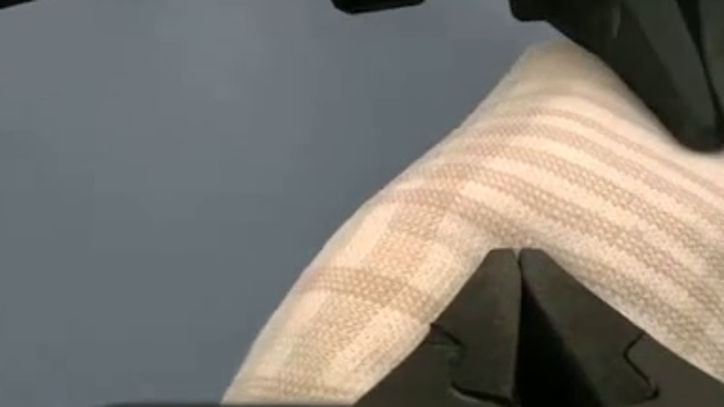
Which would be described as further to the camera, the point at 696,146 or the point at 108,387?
the point at 108,387

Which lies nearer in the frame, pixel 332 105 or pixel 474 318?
pixel 474 318

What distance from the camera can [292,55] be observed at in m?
0.251

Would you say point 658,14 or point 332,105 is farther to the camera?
point 332,105

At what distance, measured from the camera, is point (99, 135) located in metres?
0.230

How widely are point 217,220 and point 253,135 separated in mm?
39

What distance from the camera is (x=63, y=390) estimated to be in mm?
156

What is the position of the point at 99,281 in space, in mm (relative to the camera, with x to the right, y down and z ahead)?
(-70, 21, 181)

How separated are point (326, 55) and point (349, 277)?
0.514 feet

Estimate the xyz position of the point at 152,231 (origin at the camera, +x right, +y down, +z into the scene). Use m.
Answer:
(-0.060, 0.008, 0.192)

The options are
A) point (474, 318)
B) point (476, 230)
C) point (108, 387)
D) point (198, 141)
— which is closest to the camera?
point (474, 318)

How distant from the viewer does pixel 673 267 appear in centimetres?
9.7

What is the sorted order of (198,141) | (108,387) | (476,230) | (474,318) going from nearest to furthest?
1. (474,318)
2. (476,230)
3. (108,387)
4. (198,141)

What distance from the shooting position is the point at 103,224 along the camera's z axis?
19.7 centimetres

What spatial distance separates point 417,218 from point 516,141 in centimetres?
2.5

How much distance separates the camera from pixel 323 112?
0.221 m

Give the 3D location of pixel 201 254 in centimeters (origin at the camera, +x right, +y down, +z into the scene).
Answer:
(-4.3, 1.4, 18.2)

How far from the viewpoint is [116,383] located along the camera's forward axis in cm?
15.6

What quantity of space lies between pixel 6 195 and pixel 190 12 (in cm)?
11.8

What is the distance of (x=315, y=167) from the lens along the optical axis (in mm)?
201

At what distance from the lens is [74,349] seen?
16.5 centimetres

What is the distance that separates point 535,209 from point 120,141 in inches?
6.56
